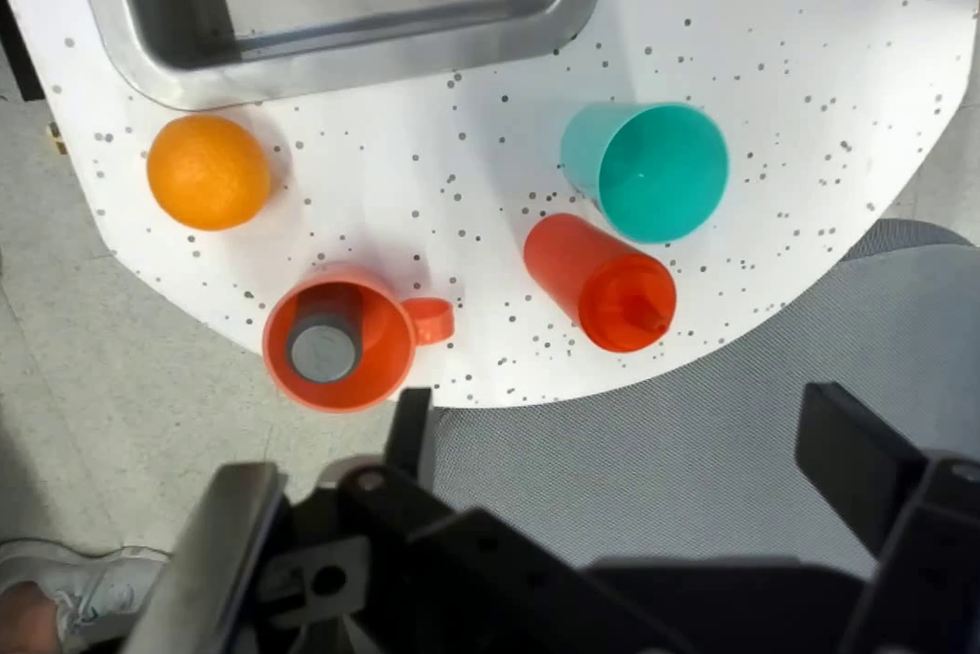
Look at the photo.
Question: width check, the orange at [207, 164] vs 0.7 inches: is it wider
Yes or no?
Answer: Yes

